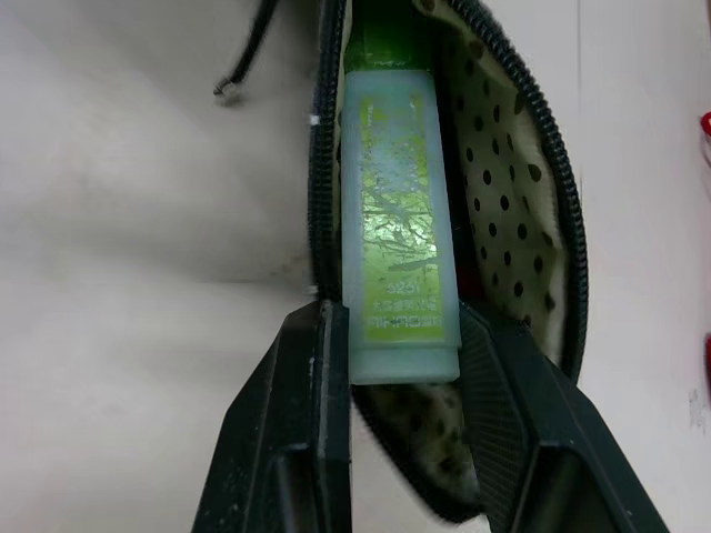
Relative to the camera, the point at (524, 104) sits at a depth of 8.2cm.
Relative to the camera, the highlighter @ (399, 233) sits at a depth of 9.2cm.
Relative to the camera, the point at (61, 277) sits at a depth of 13.1cm.
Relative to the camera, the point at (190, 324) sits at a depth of 14.7cm.
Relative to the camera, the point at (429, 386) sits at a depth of 9.7cm.
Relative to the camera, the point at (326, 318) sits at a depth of 8.2cm.
